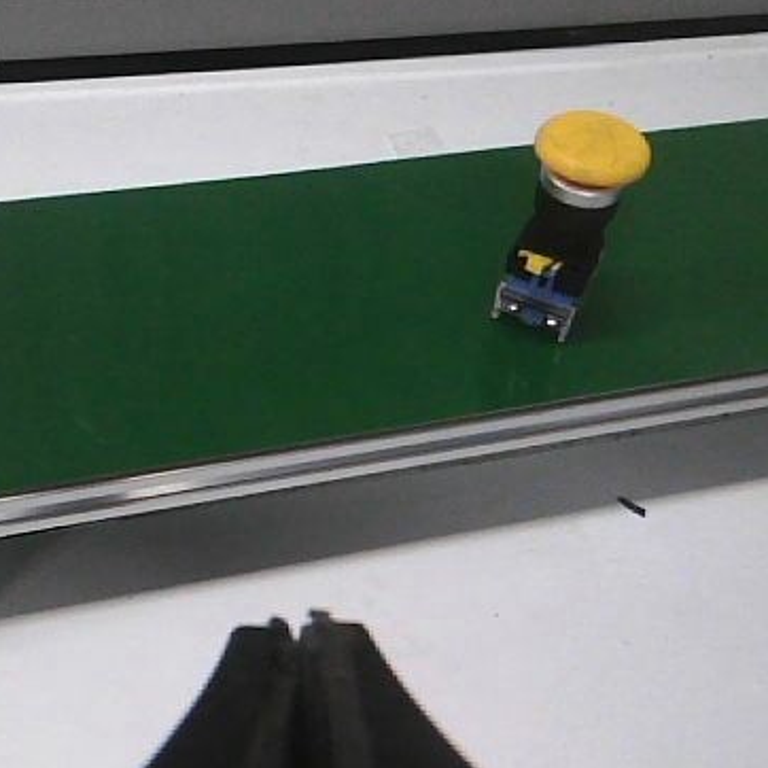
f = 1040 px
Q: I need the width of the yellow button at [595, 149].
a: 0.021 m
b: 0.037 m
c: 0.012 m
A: b
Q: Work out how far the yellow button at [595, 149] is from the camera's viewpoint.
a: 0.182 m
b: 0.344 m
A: b
